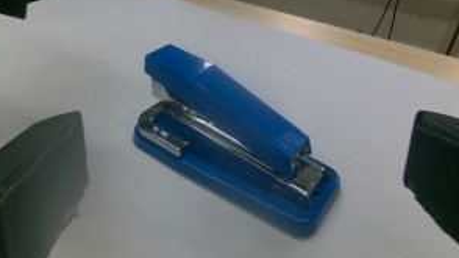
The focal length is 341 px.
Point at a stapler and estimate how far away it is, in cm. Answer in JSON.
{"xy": [236, 133], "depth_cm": 18.7}
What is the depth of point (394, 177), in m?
0.206
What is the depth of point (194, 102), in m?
0.198
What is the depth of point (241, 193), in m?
0.186
